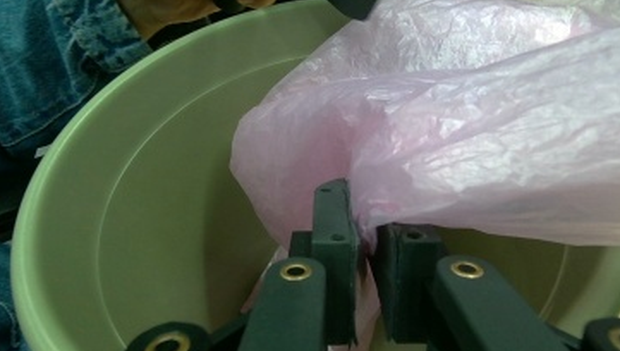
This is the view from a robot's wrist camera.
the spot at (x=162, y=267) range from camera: 0.203 m
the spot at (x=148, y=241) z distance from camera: 0.201 m
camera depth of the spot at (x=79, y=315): 0.114 m
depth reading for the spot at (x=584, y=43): 0.110 m
